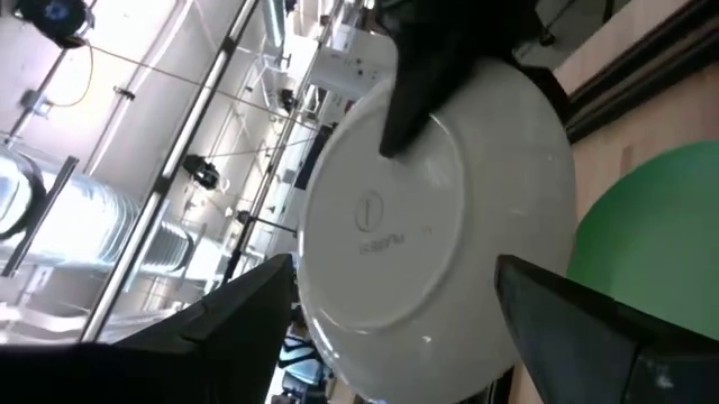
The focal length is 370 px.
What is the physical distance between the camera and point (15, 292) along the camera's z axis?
2602 mm

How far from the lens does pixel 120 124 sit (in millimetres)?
3012

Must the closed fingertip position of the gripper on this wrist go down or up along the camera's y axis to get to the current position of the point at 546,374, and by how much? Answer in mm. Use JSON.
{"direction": "down", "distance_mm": 19}

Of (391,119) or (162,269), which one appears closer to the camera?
(391,119)

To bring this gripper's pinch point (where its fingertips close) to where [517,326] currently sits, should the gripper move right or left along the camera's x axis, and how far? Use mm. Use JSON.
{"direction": "right", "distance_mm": 30}

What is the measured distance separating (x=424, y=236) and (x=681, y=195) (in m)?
0.259

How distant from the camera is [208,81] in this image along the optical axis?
2.693 m

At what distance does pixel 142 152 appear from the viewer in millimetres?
3359

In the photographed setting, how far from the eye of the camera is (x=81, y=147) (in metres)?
2.730

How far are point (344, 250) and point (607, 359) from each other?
0.175 meters

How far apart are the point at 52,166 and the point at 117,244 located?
2.670 feet

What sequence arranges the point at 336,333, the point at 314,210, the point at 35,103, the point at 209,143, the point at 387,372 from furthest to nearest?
the point at 209,143, the point at 35,103, the point at 314,210, the point at 336,333, the point at 387,372

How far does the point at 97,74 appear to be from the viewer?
2647mm

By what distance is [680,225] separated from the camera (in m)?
0.294

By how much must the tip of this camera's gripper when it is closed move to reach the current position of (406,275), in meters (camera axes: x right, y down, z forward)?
(0.012, 0.016, 0.073)

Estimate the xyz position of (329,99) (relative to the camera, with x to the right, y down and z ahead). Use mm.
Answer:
(-474, -1522, 5209)

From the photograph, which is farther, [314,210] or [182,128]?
[182,128]

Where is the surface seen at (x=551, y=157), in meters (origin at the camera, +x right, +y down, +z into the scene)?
(0.078, -0.020, 0.149)

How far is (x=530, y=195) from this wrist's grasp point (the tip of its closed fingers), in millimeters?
72

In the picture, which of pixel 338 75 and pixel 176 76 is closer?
pixel 176 76

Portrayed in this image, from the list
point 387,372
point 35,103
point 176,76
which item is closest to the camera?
point 387,372

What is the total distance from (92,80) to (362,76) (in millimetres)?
3464

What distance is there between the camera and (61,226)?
2126mm

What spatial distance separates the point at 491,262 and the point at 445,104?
0.285ft

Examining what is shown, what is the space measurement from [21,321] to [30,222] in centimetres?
93.5

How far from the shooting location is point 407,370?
16.6 centimetres

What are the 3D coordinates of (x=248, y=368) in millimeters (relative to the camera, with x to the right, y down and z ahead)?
(-23, 33, 74)
